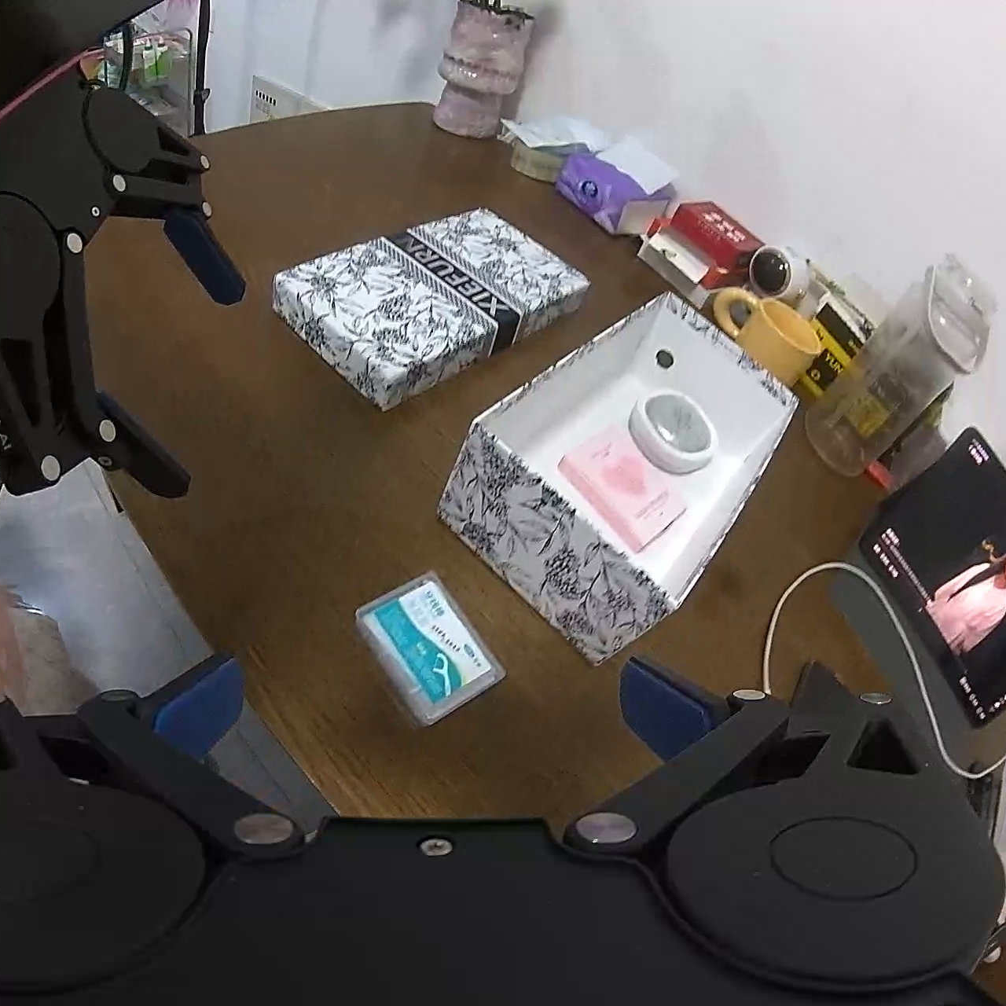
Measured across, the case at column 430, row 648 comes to 5.7 centimetres.
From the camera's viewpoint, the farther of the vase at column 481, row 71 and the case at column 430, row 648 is the vase.
